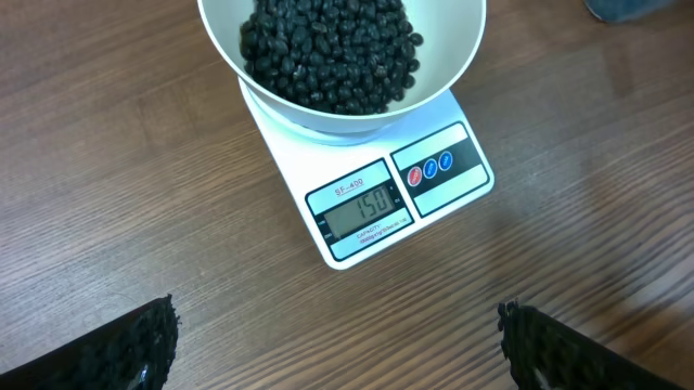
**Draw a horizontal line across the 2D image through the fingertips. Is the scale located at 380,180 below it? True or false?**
False.

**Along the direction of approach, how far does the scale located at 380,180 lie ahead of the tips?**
About 175 millimetres.

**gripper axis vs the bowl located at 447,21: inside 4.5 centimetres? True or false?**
False.

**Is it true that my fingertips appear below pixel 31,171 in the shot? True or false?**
True.

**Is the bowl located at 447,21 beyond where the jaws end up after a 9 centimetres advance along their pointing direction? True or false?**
True.

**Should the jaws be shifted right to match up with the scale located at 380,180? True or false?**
True.

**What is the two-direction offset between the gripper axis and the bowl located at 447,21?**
Right: 69 millimetres; up: 74 millimetres.

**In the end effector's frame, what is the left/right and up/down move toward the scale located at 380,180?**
Right: 24 millimetres; down: 35 millimetres.

